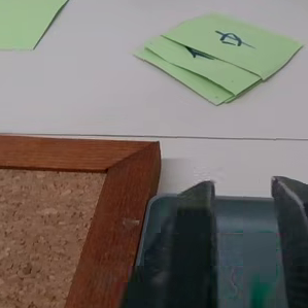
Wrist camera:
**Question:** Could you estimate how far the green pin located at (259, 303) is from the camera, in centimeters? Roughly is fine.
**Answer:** 12 cm.

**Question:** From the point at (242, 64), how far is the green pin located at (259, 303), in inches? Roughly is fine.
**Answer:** 6 in.

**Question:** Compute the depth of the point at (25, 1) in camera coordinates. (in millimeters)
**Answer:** 320 mm.

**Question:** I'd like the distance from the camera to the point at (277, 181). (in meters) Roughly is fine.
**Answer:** 0.09 m.

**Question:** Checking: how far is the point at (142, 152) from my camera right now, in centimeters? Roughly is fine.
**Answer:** 17 cm.

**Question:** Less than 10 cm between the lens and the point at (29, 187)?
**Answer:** No.

